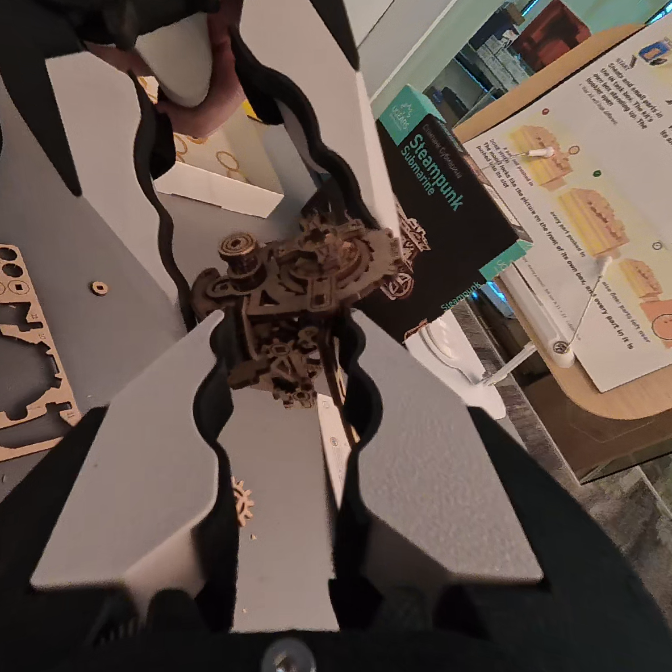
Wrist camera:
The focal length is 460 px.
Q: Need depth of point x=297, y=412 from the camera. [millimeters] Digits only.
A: 353
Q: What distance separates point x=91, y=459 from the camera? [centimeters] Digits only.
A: 7.7
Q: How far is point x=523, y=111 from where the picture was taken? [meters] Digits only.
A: 0.495
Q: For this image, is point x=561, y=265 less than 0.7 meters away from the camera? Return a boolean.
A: true
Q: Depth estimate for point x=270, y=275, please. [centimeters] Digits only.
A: 14.9
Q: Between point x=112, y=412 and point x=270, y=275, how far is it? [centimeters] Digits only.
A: 7.4
